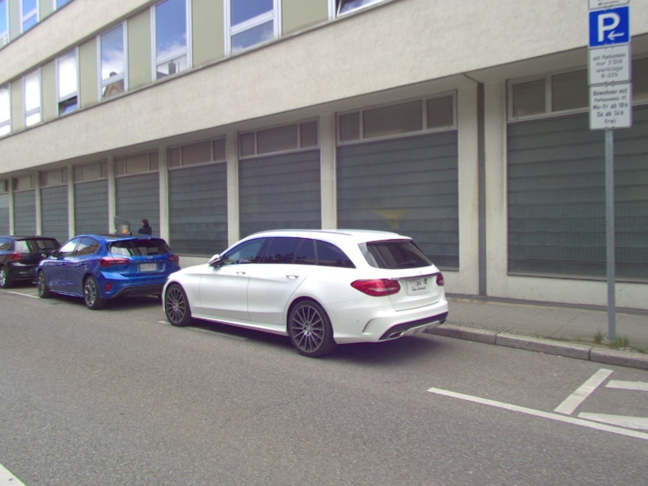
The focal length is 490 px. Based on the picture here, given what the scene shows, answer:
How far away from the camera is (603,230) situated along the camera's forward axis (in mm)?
7947

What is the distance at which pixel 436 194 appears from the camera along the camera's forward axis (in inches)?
380

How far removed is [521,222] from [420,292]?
405 cm

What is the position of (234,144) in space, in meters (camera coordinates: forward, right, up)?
(13.22, -2.46, 2.63)

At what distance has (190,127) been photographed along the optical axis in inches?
510

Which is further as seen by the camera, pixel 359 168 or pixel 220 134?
pixel 220 134

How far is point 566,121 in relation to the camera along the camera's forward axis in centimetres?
813

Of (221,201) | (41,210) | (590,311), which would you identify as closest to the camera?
(590,311)

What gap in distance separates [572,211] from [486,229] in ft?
4.62

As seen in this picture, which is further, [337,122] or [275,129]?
[275,129]

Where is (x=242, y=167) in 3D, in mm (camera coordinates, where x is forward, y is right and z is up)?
(13200, -2222, 2006)

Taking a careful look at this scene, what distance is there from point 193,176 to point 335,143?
213 inches

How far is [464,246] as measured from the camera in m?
9.29

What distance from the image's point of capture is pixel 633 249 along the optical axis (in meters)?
7.70

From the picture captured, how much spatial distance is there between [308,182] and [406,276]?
6.71 m

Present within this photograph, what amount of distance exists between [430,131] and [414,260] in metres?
4.92

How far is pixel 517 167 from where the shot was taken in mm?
8723

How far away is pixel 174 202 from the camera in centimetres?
1512

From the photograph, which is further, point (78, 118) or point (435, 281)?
point (78, 118)

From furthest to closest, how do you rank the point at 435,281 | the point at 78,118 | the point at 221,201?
the point at 78,118 → the point at 221,201 → the point at 435,281

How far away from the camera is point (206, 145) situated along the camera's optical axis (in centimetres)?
1457

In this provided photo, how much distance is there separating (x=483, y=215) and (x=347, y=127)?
155 inches

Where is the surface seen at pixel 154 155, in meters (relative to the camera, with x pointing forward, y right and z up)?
(15.79, -5.58, 2.79)
